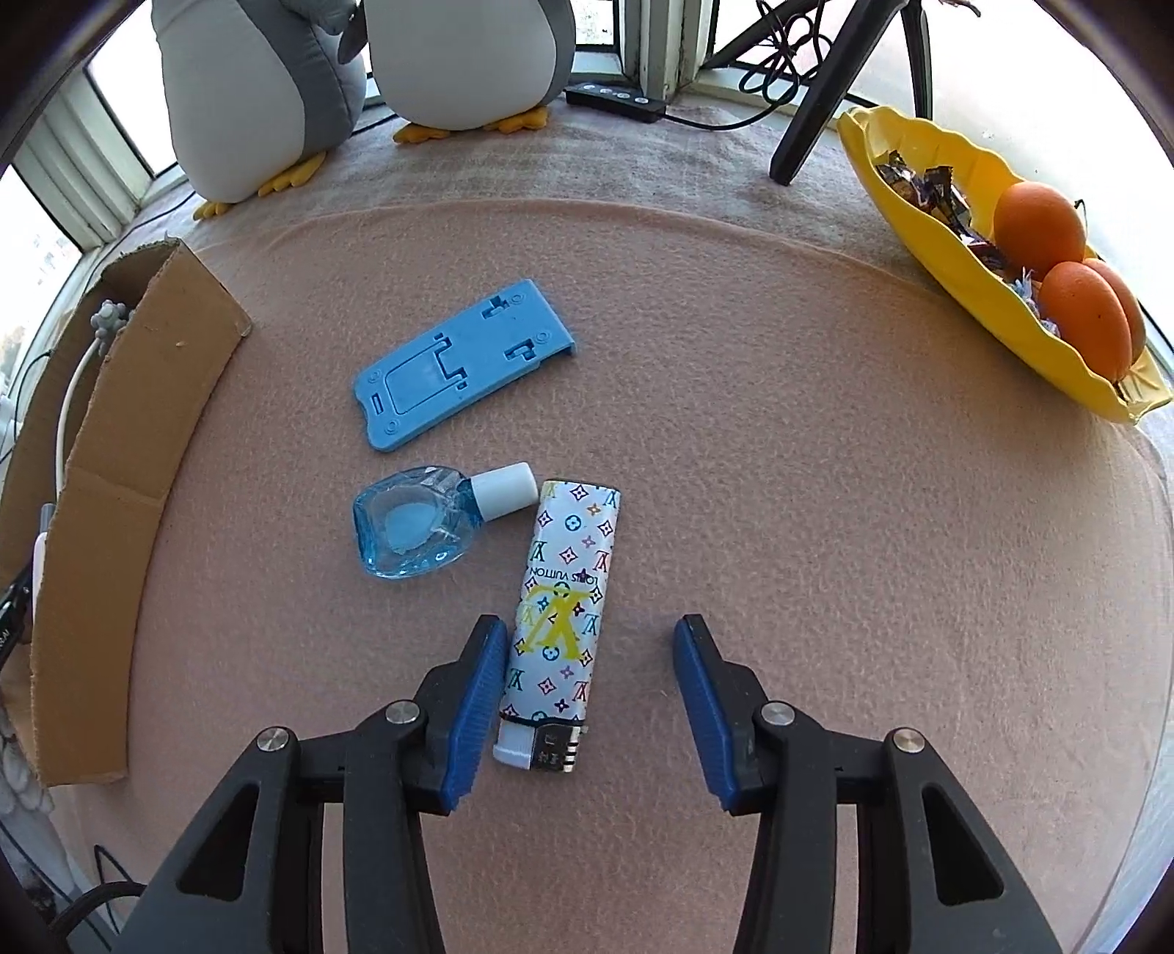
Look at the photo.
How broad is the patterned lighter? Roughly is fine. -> 2cm
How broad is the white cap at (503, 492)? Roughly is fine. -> 2cm
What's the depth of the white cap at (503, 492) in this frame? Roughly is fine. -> 13cm
